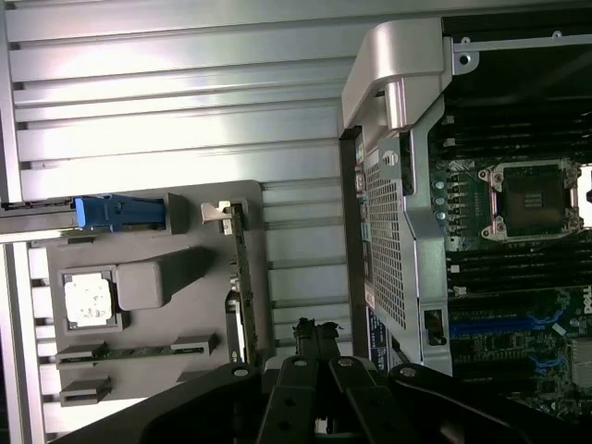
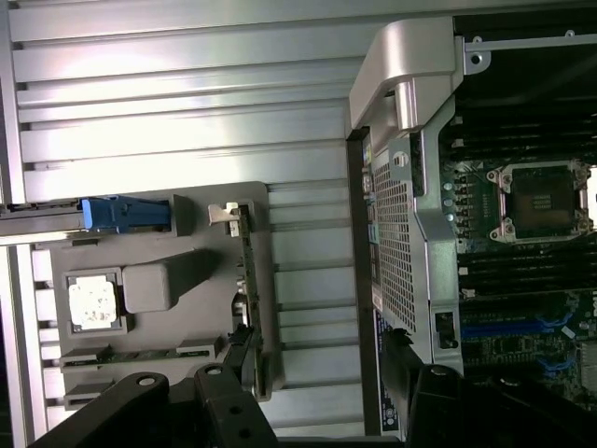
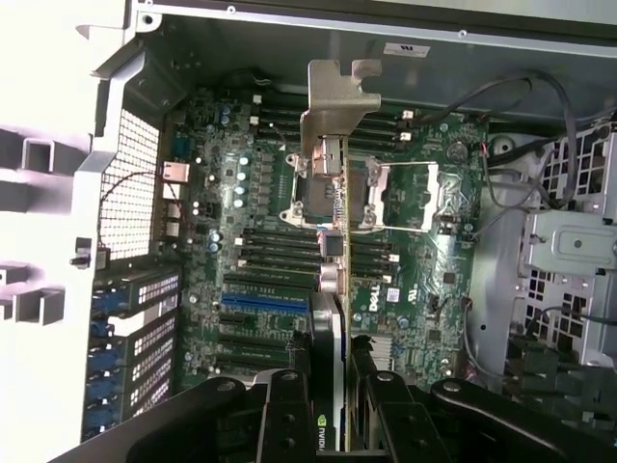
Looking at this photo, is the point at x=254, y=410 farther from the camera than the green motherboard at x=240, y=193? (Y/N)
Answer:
N
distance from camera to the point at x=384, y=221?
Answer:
37.0 cm
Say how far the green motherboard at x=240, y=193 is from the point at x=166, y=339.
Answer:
15.3 cm
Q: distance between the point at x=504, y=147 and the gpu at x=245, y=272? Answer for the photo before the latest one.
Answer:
26.4 cm
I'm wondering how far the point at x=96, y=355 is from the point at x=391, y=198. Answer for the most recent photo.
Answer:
28.0 cm
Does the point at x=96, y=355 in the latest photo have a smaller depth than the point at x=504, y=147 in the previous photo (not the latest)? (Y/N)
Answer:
Y
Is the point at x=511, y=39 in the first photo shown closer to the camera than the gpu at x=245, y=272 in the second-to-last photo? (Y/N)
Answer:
Y
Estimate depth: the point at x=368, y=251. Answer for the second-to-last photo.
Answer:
34.8 cm
